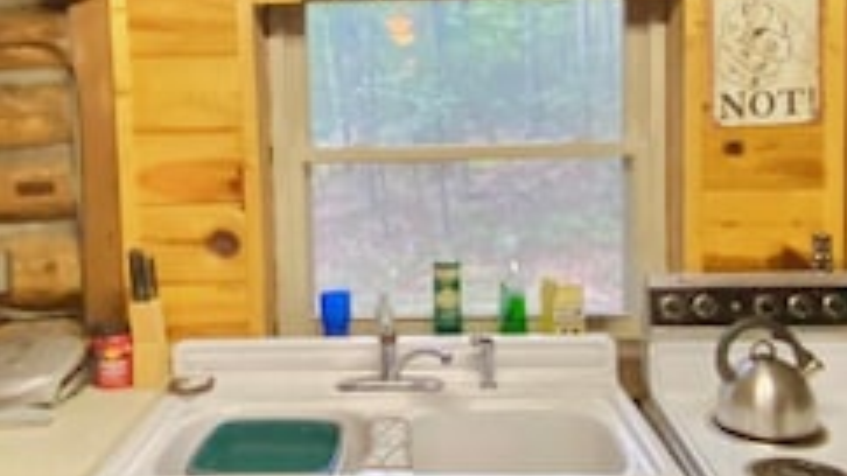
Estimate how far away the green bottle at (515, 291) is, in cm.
243.4
